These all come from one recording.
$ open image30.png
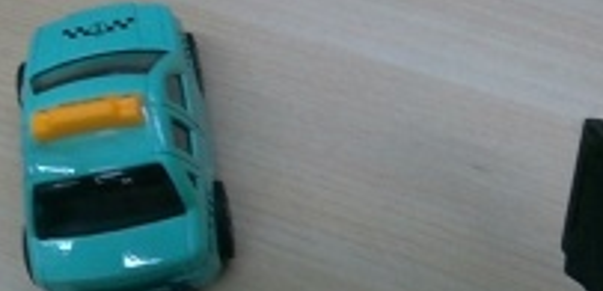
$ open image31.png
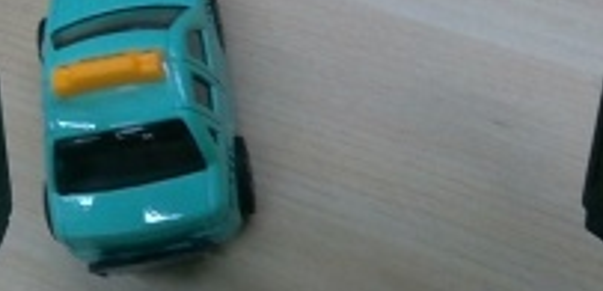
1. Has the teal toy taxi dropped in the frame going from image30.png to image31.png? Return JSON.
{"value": "no"}
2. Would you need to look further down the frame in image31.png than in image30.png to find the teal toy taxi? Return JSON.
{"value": "no"}
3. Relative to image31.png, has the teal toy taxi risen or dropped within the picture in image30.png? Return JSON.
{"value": "dropped"}
